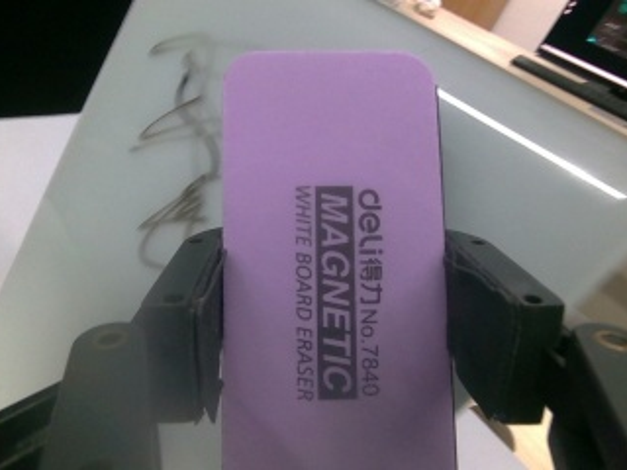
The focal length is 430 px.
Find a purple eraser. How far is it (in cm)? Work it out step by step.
Pixel: (337, 392)
Opposite edges: (228, 261), (441, 261)
Size in pixels = 441 − 228 = 213 px
Physical size ≈ 4.6 cm
Distance from the camera = focal length × physical size ÷ size in pixels = 430 × 4.6 ÷ 213 = 9.3 cm
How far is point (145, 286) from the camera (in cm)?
18.4
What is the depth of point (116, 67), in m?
0.201
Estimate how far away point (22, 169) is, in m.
0.426
